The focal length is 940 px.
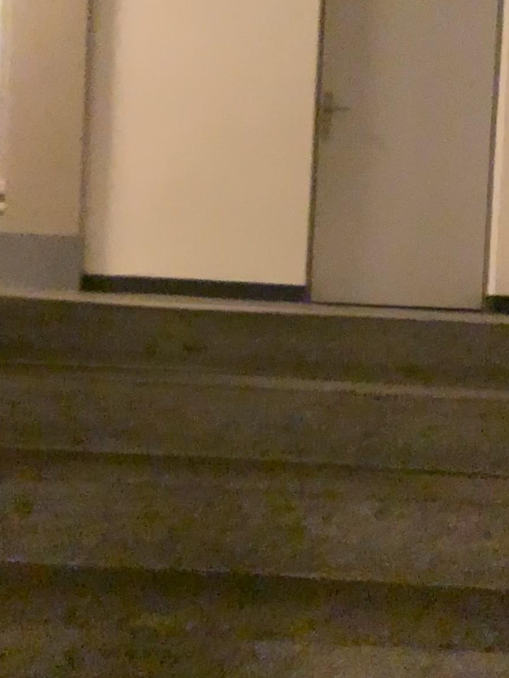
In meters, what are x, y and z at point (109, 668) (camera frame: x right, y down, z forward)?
(-0.22, 0.51, 1.48)

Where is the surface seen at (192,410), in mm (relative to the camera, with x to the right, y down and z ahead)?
(-137, 160, 2107)

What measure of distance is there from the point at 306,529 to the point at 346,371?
0.61 m

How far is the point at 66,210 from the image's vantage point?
475cm

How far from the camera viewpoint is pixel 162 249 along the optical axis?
4.76 metres

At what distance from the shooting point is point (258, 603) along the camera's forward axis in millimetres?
1560

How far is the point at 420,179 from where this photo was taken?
481cm

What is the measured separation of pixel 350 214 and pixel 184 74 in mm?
1105

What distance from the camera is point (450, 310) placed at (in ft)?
8.56

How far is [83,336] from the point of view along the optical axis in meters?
2.36

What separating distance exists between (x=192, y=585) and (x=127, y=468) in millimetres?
355

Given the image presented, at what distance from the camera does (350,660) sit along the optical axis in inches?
57.9

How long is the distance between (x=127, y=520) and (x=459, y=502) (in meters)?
0.62

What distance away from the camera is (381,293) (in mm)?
4835

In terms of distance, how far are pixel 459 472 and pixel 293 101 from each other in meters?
3.14

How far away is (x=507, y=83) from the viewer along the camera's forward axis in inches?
188

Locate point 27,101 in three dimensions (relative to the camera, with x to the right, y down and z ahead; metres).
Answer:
(-1.14, -1.19, 4.67)
